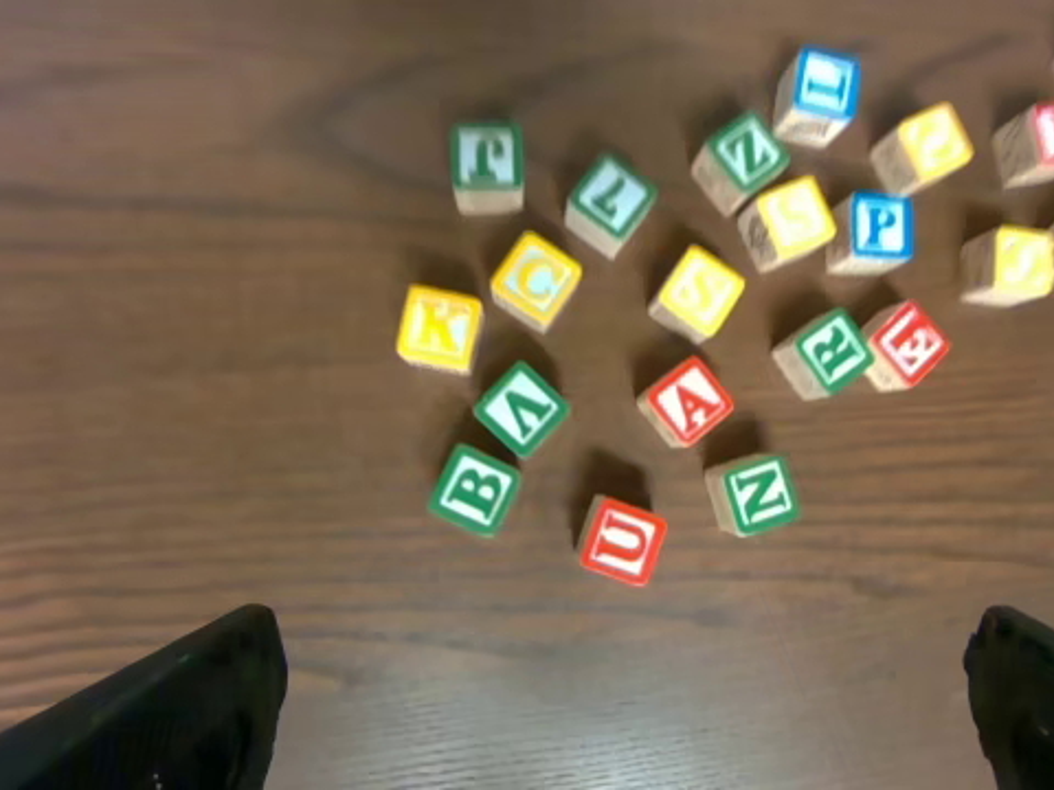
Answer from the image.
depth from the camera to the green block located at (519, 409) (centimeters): 30.1
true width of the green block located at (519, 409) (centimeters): 3.0
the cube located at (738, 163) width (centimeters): 3.9
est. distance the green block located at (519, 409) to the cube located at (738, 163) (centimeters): 14.9
